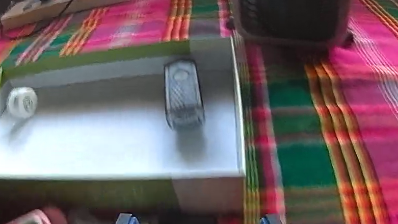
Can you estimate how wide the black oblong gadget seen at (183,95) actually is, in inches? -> Probably around 1.1 in.
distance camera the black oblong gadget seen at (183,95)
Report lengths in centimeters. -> It's about 22.2 cm away.
